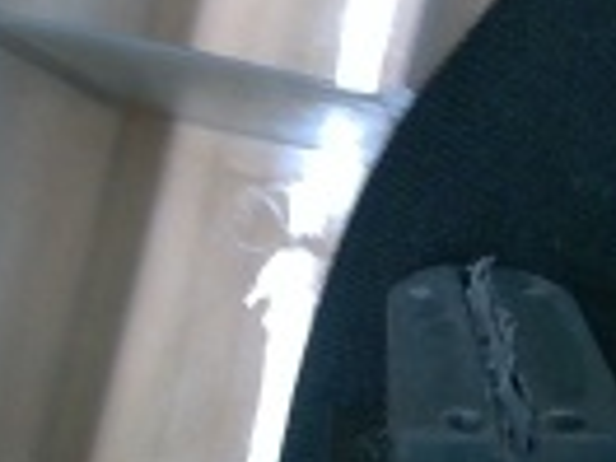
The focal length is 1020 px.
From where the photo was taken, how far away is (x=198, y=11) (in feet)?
0.609

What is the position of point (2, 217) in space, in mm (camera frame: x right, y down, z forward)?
(-46, -2, 155)

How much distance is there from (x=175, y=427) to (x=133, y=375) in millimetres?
12

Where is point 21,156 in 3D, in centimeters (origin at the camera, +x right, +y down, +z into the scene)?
(-4.3, -1.1, 15.6)

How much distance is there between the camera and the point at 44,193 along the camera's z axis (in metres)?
0.166

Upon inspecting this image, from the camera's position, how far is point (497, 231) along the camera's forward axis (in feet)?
0.344

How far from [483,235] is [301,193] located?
77 millimetres

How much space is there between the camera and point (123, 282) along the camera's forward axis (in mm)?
184

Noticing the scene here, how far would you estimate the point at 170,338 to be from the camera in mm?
182

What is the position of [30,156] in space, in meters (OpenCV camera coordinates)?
(-0.042, -0.011, 0.159)

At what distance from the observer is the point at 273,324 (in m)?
0.179

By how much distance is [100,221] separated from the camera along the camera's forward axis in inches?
7.28

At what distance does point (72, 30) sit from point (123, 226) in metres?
0.054

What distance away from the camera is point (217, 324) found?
0.594 ft

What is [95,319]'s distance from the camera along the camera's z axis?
18.4cm
